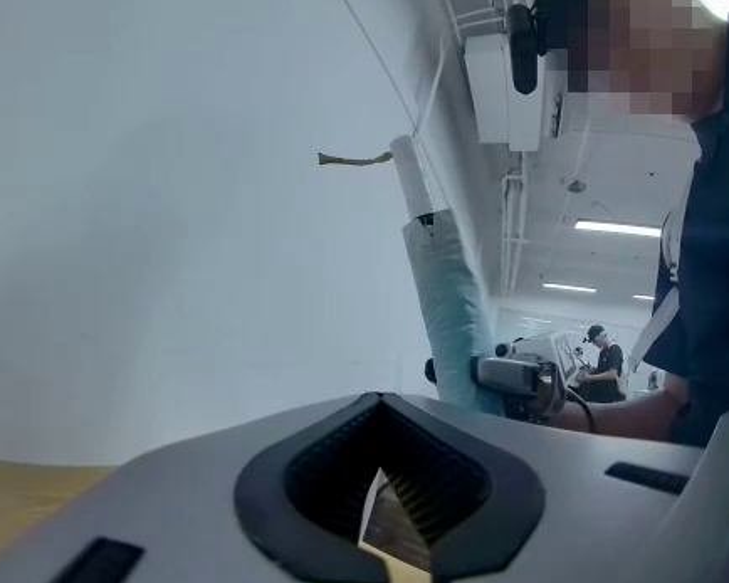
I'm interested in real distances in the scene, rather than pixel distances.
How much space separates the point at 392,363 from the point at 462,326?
1129 millimetres

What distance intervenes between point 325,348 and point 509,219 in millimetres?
2919

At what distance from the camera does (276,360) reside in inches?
25.90

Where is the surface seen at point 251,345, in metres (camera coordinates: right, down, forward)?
(-0.271, 0.132, 0.584)

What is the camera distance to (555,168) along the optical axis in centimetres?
259.8

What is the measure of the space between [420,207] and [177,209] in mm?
433

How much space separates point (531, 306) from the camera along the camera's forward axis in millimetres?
5587

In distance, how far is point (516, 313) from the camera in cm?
583.4

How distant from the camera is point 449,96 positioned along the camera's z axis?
164.7cm

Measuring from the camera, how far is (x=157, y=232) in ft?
1.225

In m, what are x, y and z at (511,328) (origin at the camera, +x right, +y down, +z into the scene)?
(3.686, 0.991, 5.853)

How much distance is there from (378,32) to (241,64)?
0.741 m

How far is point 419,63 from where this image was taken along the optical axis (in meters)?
1.070

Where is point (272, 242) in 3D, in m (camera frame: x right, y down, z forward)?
(-0.223, -0.116, 0.592)

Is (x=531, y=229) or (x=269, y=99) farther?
(x=531, y=229)

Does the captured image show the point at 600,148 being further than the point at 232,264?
Yes

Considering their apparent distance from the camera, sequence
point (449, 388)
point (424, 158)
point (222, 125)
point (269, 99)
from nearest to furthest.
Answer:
point (449, 388) → point (222, 125) → point (269, 99) → point (424, 158)

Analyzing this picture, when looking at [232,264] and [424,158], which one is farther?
[424,158]

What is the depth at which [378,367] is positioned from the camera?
3.862 feet

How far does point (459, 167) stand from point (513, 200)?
0.891m

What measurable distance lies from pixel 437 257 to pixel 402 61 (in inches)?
50.42

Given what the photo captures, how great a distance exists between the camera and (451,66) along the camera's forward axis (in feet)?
4.842

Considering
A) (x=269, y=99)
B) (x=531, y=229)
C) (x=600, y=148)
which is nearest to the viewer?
(x=269, y=99)
